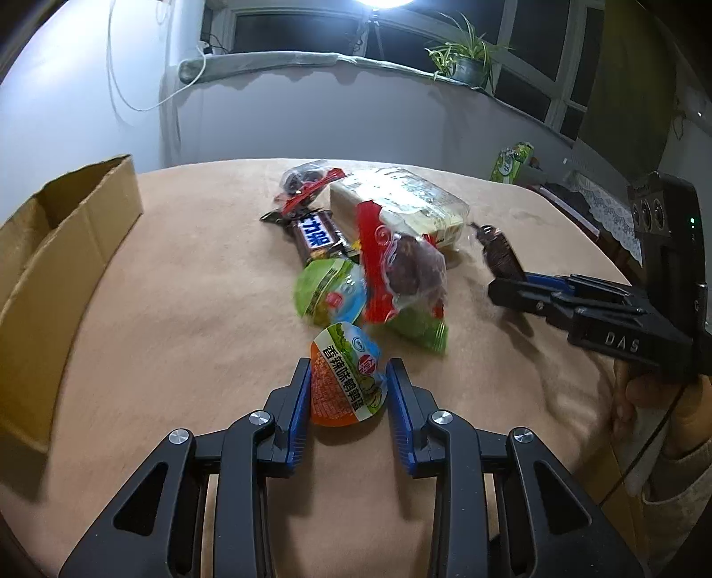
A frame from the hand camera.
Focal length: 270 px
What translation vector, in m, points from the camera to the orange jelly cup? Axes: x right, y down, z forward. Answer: (-0.002, 0.032, 0.096)
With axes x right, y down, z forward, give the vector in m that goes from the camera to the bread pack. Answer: (0.038, -0.069, 0.201)
